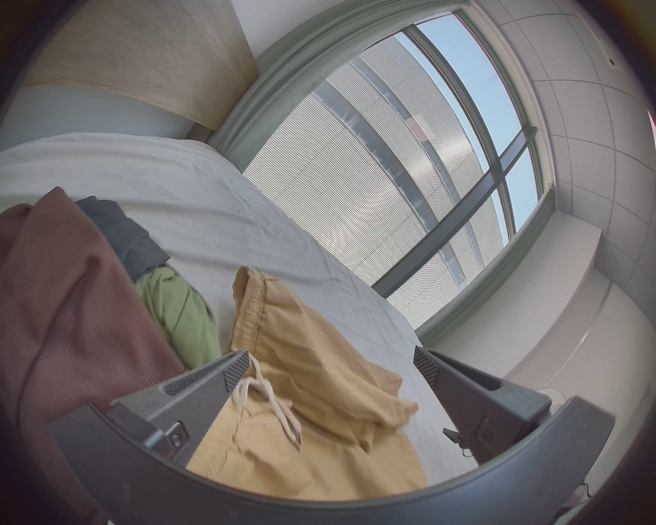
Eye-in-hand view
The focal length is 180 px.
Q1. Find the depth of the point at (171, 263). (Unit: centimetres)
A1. It's about 20.2 centimetres away.

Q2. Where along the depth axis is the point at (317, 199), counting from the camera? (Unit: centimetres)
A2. The depth is 110.1 centimetres.

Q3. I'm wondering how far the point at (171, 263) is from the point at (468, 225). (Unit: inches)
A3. That's roughly 73.7 inches.

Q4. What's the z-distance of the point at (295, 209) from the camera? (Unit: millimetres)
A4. Close to 1102 millimetres.

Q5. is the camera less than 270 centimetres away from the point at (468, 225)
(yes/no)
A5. Yes

